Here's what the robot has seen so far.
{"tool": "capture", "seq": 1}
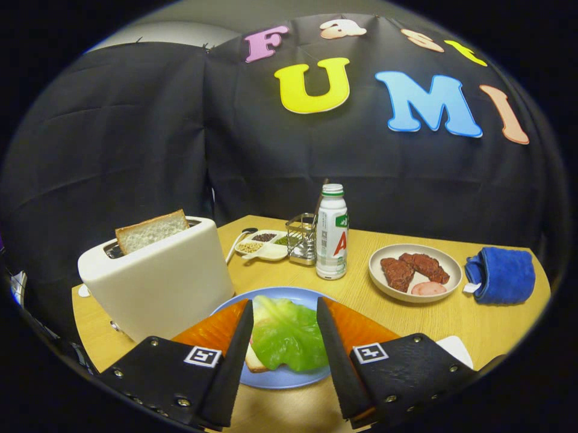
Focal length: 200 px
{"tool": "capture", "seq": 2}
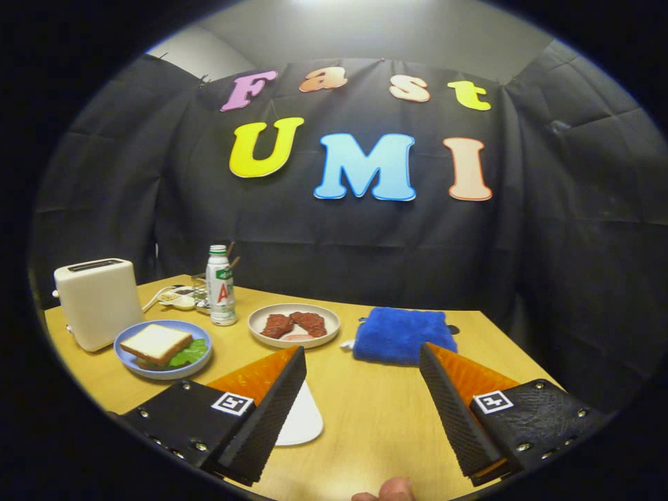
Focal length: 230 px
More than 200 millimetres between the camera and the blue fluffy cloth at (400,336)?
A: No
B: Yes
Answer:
B: Yes
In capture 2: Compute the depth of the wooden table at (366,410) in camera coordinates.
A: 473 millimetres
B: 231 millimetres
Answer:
B: 231 millimetres
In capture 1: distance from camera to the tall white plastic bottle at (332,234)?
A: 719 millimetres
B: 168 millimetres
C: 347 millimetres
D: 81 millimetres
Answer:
C: 347 millimetres
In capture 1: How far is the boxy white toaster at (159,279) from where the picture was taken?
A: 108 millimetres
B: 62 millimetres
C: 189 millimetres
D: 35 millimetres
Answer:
C: 189 millimetres
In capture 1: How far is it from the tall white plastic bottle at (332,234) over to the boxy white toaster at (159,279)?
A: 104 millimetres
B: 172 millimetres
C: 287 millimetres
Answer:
C: 287 millimetres
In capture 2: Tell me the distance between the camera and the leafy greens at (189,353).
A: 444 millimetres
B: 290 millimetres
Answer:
B: 290 millimetres
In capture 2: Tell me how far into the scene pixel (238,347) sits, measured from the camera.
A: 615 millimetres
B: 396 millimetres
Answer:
B: 396 millimetres
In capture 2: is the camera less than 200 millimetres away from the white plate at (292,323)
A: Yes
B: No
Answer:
B: No
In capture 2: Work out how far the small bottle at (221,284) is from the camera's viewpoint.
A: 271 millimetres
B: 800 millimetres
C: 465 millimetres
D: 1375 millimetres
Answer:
C: 465 millimetres
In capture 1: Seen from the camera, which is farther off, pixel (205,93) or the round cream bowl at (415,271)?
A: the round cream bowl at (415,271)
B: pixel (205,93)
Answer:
B: pixel (205,93)
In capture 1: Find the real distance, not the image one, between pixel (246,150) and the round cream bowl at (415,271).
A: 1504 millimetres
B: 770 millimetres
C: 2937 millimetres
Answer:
B: 770 millimetres
